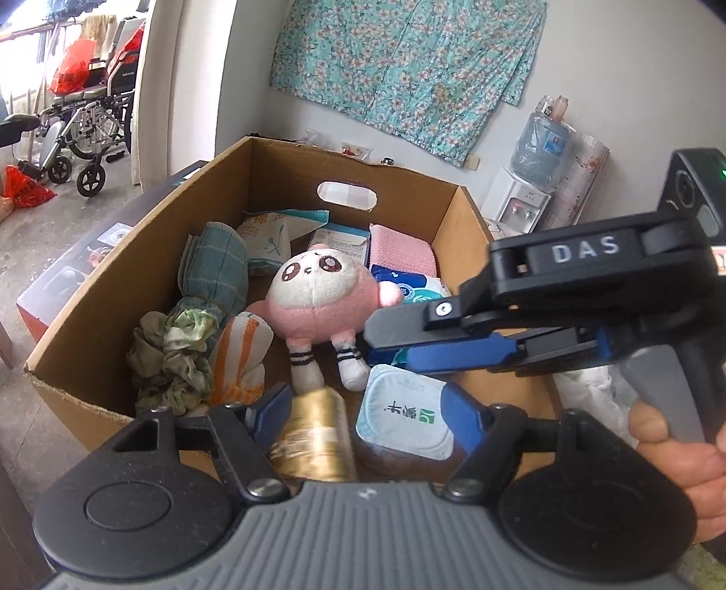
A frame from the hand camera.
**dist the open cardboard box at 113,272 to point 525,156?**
196.5cm.

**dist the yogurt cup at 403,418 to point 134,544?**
17.9cm.

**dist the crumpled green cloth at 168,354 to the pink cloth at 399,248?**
29.8cm.

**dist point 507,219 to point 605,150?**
77.6cm.

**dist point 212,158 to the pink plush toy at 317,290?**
150.3cm.

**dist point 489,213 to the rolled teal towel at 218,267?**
193.8cm.

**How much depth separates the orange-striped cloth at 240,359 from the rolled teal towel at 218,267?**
4.8cm.

